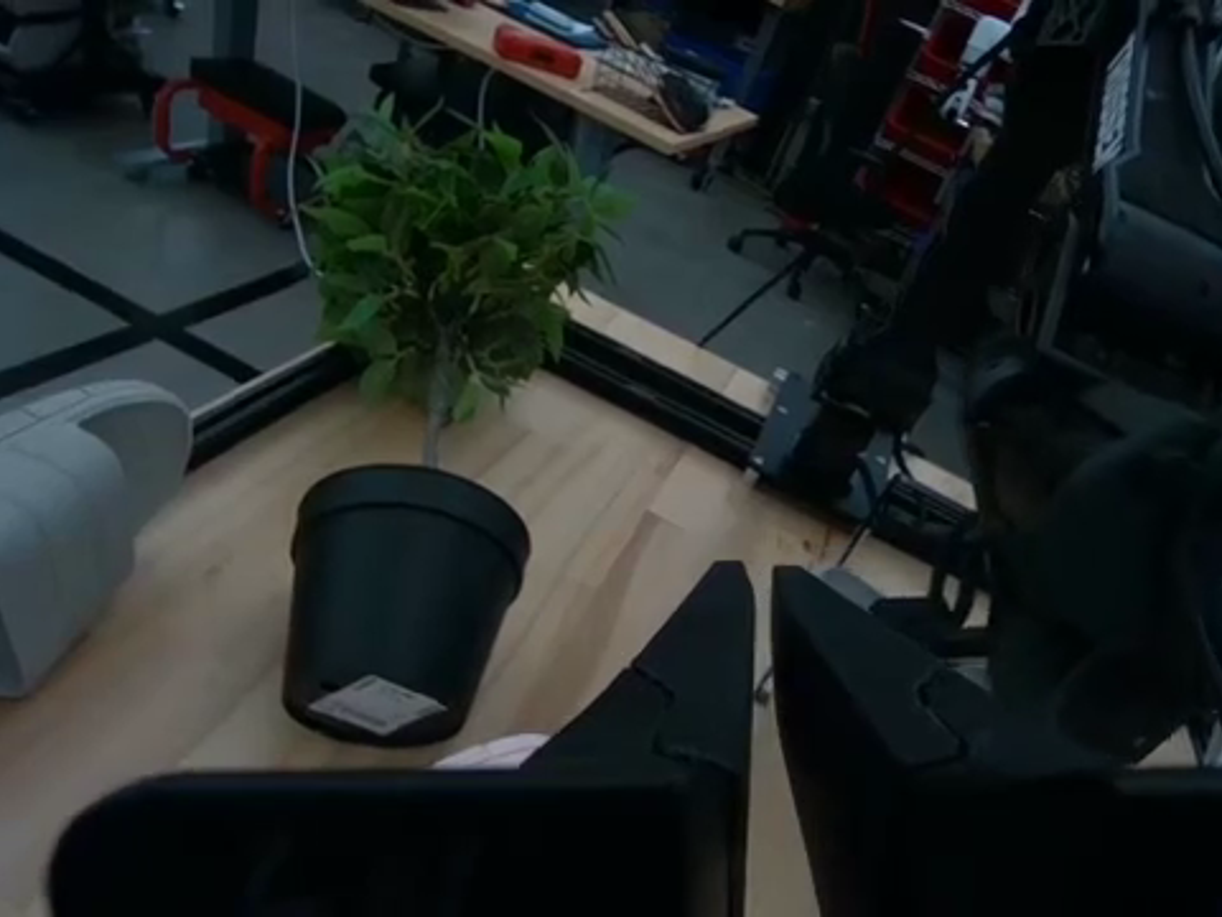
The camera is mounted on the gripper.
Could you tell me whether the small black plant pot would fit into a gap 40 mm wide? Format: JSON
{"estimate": false}
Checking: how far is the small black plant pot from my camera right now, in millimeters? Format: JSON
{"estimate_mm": 380}
